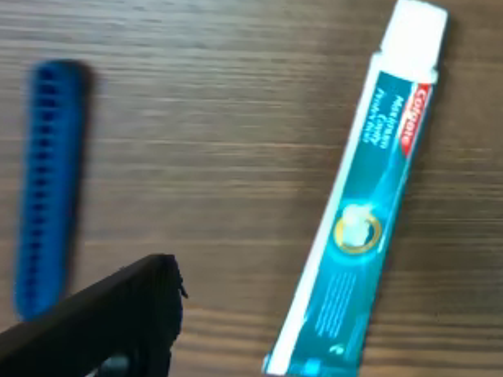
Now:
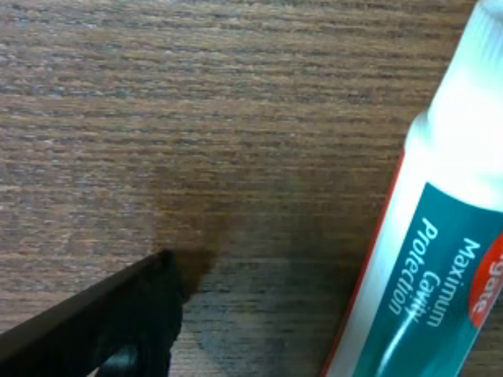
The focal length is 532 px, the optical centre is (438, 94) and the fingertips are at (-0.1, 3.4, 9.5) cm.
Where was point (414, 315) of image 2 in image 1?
[374, 141]
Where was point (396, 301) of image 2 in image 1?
[366, 134]
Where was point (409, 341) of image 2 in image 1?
[371, 159]
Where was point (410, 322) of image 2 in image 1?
[372, 146]
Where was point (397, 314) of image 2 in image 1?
[366, 142]
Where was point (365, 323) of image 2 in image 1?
[350, 154]
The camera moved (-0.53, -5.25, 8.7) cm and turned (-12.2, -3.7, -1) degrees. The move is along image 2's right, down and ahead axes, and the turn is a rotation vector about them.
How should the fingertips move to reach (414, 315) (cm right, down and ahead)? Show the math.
In image 1: (374, 141)
Lens distortion: small
Without the rotation = (374, 141) rotated by (12.2, 3.7, 1) degrees = (409, 26)
Parallax in y = 26 - 315 = -289 px
Pixels from centre = 26 - 94 = -68 px
Depth = (focal length · move down - pixels from centre · move ahead) / parallax = (532 · (-5.25) - (-68) · 8.7) / (-289) = (-2793 - (-591.6)) / (-289) = -2201.4 / (-289) = 7.6 cm
Right of the camera = (x - centre x) · depth / focal length = (414 - 438) · 7.6 / 532 = -0.3 cm
Down from the camera = (y - centre y) · depth / focal length = (315 - 94) · 7.6 / 532 = 3.2 cm
From the fingertips = (right, down, depth) - fingertips = (-0.3, 3.2, 7.6) - (-0.1, 3.4, 9.5) = (-0.2, -0.2, -1.9) cm
Would closing now pinch that exact spot? maybe
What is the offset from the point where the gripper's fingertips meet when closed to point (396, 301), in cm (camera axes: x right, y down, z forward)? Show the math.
In image 1: (366, 134)
Lens distortion: small
Without the rotation = (366, 134) rotated by (12.2, 3.7, 1) degrees = (401, 19)
Parallax in y = 19 - 301 = -282 px
Pixels from centre = 19 - 94 = -75 px
Depth = (focal length · move down - pixels from centre · move ahead) / parallax = (532 · (-5.25) - (-75) · 8.7) / (-282) = (-2793 - (-652.5)) / (-282) = -2140.5 / (-282) = 7.6 cm
Right of the camera = (x - centre x) · depth / focal length = (396 - 438) · 7.6 / 532 = -0.6 cm
Down from the camera = (y - centre y) · depth / focal length = (301 - 94) · 7.6 / 532 = 3.0 cm
From the fingertips = (right, down, depth) - fingertips = (-0.6, 3.0, 7.6) - (-0.1, 3.4, 9.5) = (-0.5, -0.4, -1.9) cm
Would closing now pinch that exact spot? maybe
